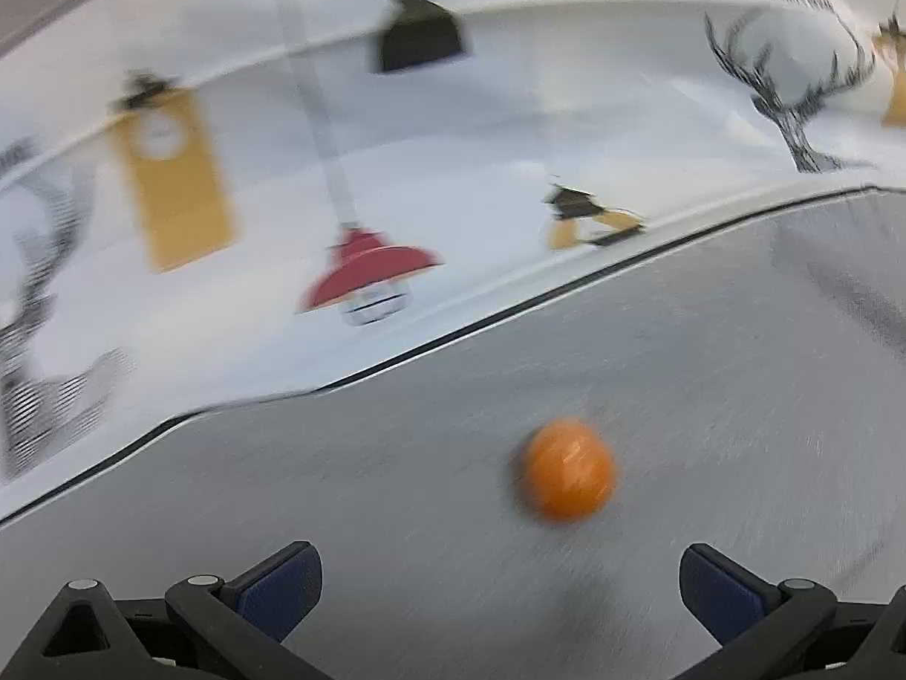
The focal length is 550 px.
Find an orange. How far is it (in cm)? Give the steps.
Pixel: (567, 459)
Edges: (555, 421), (582, 516)
Apparent span = √((582 − 555)² + (516 − 421)²) = 99 px
Physical span ≈ 3.9 cm
Depth = focal length × physical span / apparent span = 550 × 3.9 / 99 = 21.7 cm
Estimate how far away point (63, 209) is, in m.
0.25
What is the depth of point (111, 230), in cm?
27.0
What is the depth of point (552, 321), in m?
0.28
